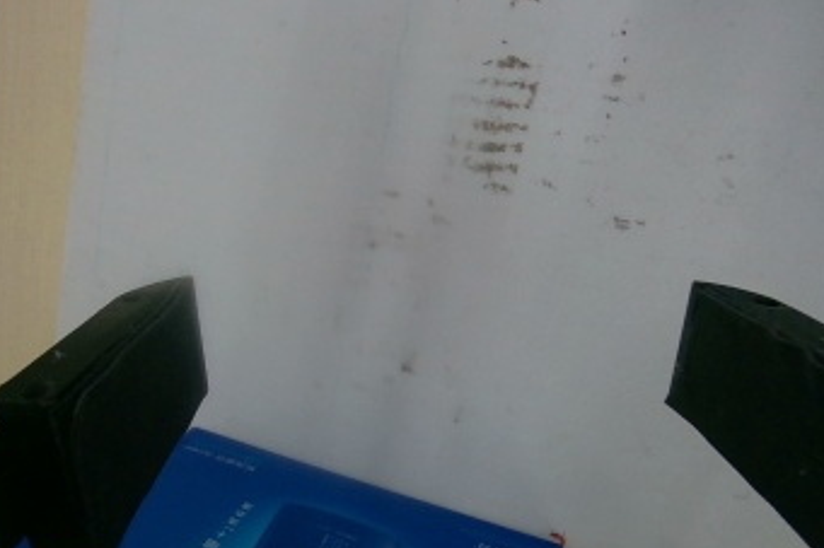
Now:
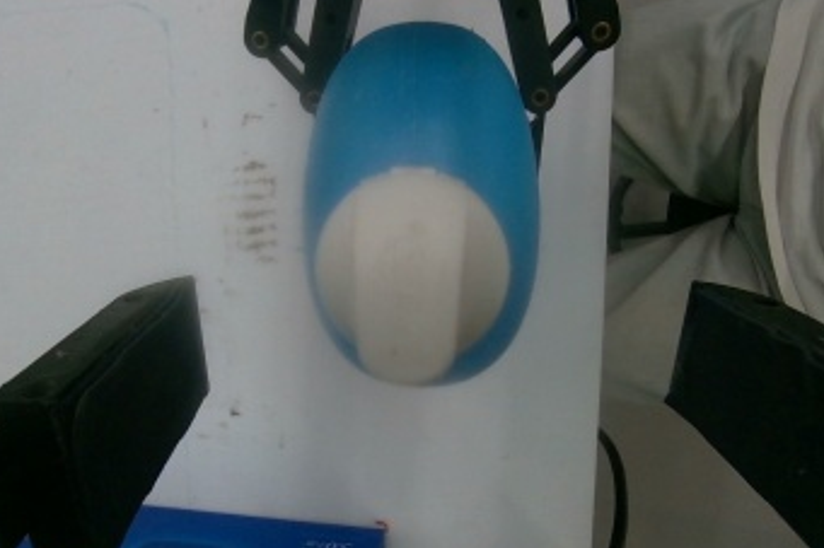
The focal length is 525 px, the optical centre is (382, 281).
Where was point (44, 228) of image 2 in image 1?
[213, 91]
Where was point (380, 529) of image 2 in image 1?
[556, 544]
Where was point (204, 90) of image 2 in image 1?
out of view
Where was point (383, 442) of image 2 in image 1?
[590, 445]
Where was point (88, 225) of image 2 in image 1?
[270, 99]
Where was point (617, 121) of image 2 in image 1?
out of view
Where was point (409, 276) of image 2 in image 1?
moved
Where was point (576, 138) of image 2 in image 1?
out of view
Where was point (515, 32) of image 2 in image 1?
moved
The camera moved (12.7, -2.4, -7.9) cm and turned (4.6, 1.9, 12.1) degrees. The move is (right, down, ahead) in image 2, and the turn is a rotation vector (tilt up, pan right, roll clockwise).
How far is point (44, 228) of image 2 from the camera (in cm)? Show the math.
In image 1: (213, 91)
Lens distortion: small
Without the rotation = (213, 91) rotated by (-4.6, -1.9, -12.1) degrees = (166, 176)
Disparity in x = 166 - 44 = 122 px
Pixels from centre = 166 - 382 = -216 px
Depth = (focal length * move right - pixels from centre * move ahead) / disparity = (525 * 12.7 - (-216) * (-7.9)) / 122 = (6667.5 - 1706.4) / 122 = 4961.1 / 122 = 40.7 cm
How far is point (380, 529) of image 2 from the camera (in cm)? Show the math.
In image 1: (556, 544)
Lens distortion: small
Without the rotation = (556, 544) rotated by (-4.6, -1.9, -12.1) degrees = (601, 552)
Disparity in x = 601 - 380 = 221 px
Pixels from centre = 601 - 382 = 219 px
Depth = (focal length * move right - pixels from centre * move ahead) / disparity = (525 * 12.7 - 219 * (-7.9)) / 221 = (6667.5 - (-1730.1)) / 221 = 8397.6 / 221 = 38.0 cm
